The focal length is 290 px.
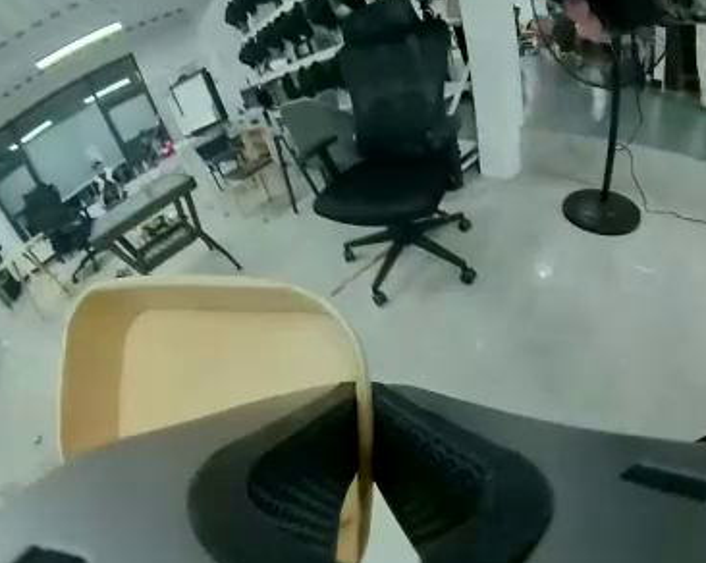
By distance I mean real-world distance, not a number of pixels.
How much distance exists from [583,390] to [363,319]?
0.934m

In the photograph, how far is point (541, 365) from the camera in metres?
0.962

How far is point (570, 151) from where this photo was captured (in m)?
1.480

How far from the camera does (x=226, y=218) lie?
2.741 metres

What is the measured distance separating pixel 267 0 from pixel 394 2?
5.446 feet

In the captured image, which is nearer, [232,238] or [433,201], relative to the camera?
[433,201]

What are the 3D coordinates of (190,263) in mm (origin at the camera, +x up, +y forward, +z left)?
(125, 2267, 1362)

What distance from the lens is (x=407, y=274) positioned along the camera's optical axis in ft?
4.871

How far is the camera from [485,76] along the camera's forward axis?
1434 mm

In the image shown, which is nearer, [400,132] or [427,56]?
[427,56]

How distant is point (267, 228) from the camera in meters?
2.317

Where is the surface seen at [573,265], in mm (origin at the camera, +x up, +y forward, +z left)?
(48, 1180, -1036)

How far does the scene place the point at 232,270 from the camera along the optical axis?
6.531 ft

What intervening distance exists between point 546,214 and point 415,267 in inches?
32.83

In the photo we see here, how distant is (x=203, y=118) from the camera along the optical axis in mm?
2058

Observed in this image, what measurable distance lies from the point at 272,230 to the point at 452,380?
1751 mm

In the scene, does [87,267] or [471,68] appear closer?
[471,68]
